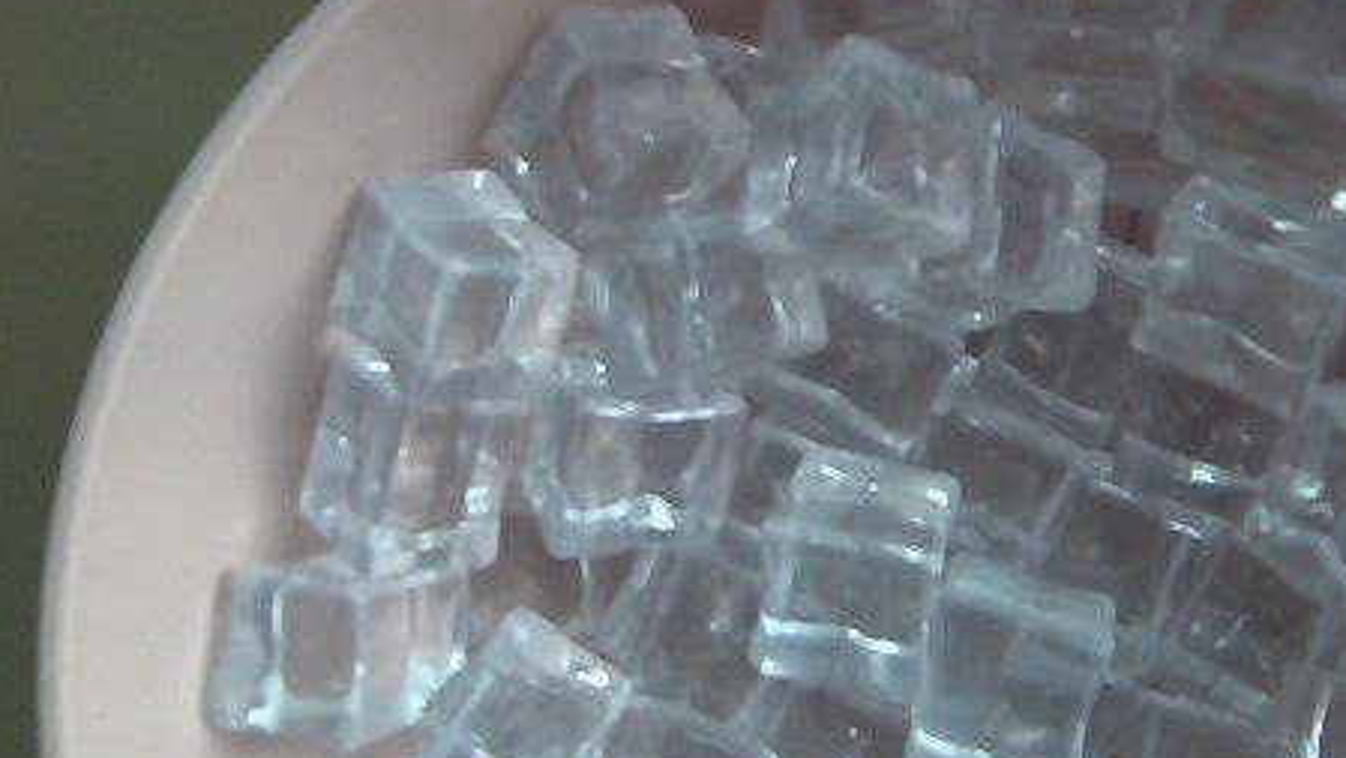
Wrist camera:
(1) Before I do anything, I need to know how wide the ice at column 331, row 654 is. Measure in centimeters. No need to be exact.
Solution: Approx. 2 centimeters
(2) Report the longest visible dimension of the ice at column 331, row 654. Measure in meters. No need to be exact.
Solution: Approx. 0.03 meters
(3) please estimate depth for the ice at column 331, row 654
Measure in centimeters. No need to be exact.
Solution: Approx. 17 centimeters
